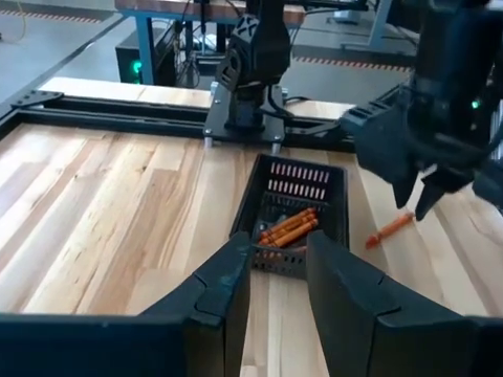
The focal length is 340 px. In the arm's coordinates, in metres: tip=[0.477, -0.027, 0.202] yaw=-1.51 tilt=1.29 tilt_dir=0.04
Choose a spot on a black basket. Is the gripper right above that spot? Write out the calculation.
Black basket: pixel (292, 211)
Going straight down, the gripper lands: below the image
Error right in the image ≈ 0.053 m
Error up in the image ≈ 0.253 m
Image right, in the arm's axes = (cos(yaw), sin(yaw)) = (cos(-1.51), sin(-1.51)) = (0.061, -0.998)
Image up, in the arm's axes = (-sin(yaw), cos(yaw)) = (0.998, 0.061)
Move = error right × image right + error up × image up = 0.053 × (0.061, -0.998) + 0.253 × (0.998, 0.061) = (0.256, -0.037) m
New position = tip + move = (0.477, -0.027) + (0.256, -0.037) = (0.733, -0.064) m
Length of the move = √(0.256² + (-0.037)²) = 0.259 m
Lined up (within 0.02 m)? 0.259 ≥ 0.02, so no
